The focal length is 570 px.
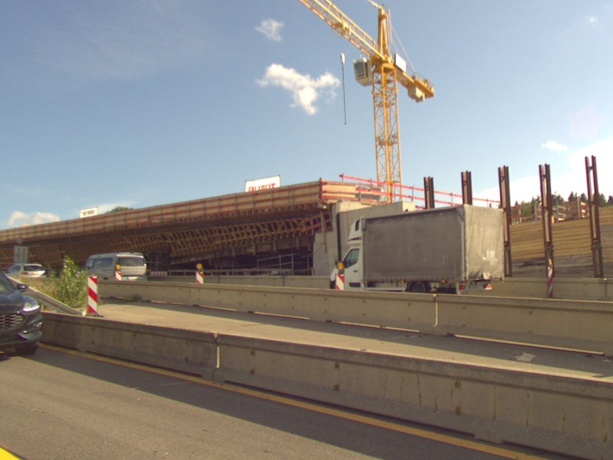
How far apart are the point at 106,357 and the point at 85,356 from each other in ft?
2.43

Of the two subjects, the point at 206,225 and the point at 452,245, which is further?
the point at 206,225

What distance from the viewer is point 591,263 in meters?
22.4

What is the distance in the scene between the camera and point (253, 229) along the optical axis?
42.6m

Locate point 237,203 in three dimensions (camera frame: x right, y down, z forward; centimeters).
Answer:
(-447, -168, 3858)

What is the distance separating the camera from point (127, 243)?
52573 millimetres

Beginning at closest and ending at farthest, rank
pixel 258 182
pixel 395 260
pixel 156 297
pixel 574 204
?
pixel 395 260
pixel 156 297
pixel 258 182
pixel 574 204

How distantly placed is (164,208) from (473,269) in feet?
103

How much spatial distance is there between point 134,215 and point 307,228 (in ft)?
57.6

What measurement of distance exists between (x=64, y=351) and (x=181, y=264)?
37.5m

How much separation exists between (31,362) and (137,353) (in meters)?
1.90

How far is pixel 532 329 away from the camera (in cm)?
929

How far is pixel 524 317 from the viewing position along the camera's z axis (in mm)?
9464

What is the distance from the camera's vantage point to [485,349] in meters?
9.14

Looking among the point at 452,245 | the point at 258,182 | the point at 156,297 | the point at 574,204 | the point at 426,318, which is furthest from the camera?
the point at 574,204

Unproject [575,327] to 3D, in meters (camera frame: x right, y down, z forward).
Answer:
(4.29, 1.51, 8.64)

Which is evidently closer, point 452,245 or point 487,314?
point 487,314

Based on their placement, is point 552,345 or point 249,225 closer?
point 552,345

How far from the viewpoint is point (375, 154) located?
66.3 m

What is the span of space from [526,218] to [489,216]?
6.90ft

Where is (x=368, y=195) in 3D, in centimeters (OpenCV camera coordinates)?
(389, -208, 3512)

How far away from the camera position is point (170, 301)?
22.2 meters

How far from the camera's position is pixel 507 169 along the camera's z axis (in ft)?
83.9
